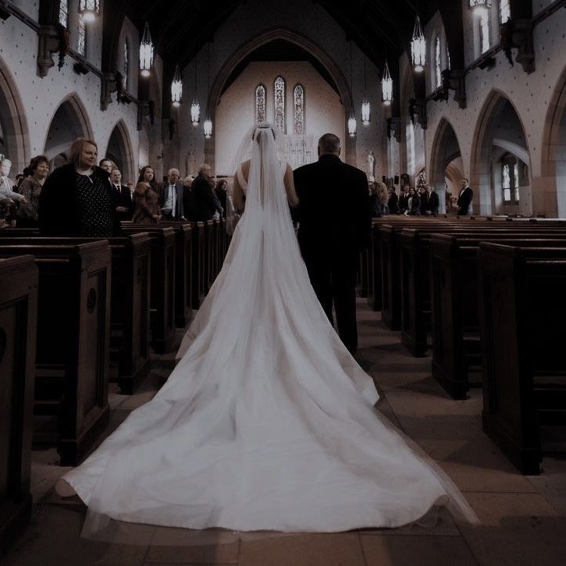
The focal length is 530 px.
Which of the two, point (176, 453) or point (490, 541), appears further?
point (176, 453)

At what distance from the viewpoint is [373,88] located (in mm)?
20717

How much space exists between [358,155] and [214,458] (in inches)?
792

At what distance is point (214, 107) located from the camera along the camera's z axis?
20436 mm

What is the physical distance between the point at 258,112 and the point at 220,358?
21.8 metres

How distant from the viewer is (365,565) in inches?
58.5

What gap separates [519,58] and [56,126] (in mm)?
11702

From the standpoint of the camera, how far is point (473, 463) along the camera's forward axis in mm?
2167

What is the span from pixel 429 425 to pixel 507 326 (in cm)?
66

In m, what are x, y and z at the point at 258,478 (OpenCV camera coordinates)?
(-0.09, 0.69, 1.87)

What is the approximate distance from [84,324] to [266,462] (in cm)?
99

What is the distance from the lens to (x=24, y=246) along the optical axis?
2.40 metres

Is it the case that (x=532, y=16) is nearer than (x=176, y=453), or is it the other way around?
(x=176, y=453)

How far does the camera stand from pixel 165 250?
4.05 m

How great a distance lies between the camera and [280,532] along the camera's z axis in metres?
1.63

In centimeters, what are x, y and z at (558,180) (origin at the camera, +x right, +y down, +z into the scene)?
(543, -202, 1044)

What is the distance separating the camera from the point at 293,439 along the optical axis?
2140mm

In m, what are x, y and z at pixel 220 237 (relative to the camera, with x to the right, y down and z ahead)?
(-1.03, -0.75, 8.73)

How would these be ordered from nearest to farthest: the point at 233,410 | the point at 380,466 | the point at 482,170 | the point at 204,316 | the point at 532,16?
the point at 380,466 < the point at 233,410 < the point at 204,316 < the point at 532,16 < the point at 482,170

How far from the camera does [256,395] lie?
2411mm

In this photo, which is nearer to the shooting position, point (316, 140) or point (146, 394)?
point (146, 394)

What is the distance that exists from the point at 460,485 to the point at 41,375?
6.22 ft

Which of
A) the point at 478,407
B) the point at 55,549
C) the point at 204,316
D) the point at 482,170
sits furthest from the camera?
the point at 482,170
